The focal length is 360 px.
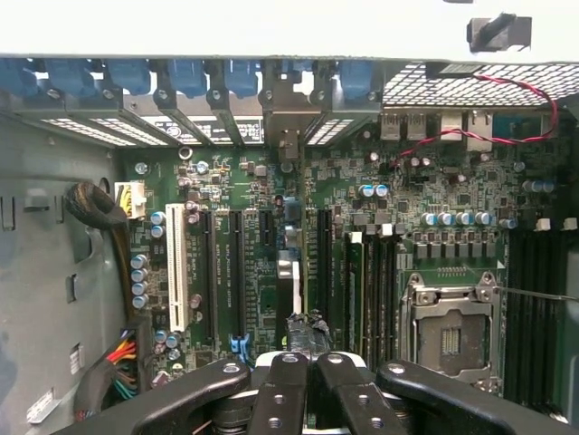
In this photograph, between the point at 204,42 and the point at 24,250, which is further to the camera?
the point at 24,250

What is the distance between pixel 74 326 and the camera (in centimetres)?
19.0

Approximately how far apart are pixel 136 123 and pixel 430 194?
19.8 cm

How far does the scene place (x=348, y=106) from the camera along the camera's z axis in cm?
14.1

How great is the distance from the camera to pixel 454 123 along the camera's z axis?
0.23 meters

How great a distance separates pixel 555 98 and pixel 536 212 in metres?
0.09

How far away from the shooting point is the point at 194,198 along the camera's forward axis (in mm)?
246

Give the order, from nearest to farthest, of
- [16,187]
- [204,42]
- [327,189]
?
[204,42], [16,187], [327,189]

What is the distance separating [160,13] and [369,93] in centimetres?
8.0

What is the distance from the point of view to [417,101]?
206 millimetres

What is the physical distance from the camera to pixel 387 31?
99mm

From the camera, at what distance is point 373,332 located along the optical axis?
0.846 ft

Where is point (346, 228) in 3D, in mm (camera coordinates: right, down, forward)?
(41, 5, 255)

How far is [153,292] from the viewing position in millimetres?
248

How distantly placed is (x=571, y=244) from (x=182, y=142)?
0.944 ft

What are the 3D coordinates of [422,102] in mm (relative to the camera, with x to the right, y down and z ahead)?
(80, -70, 210)

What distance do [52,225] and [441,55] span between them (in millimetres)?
181

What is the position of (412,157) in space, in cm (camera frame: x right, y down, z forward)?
(8.6, -4.5, 24.9)

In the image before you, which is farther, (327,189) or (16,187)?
(327,189)

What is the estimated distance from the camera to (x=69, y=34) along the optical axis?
0.306 feet

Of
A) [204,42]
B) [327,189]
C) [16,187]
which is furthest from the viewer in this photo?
[327,189]

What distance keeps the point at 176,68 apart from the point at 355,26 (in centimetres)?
6.2

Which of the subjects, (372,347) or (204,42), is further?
(372,347)
